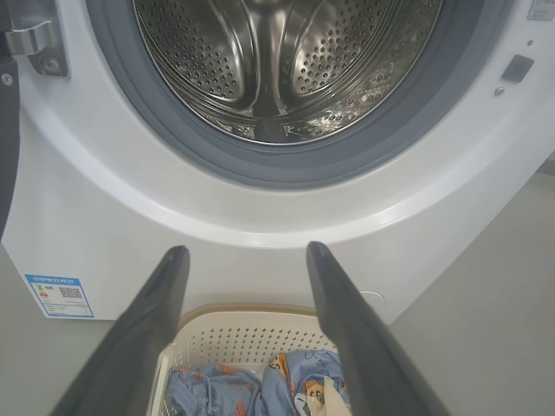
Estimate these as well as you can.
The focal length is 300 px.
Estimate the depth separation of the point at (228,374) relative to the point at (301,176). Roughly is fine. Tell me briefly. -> Looks like 87 millimeters.
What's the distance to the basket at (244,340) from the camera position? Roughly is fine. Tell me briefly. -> Roughly 441 millimeters.
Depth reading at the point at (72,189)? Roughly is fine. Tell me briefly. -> I'd say 287 millimeters.
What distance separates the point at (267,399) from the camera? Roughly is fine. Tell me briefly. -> Roughly 387 millimeters from the viewpoint.
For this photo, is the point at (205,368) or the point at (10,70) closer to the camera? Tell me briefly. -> The point at (10,70) is closest.
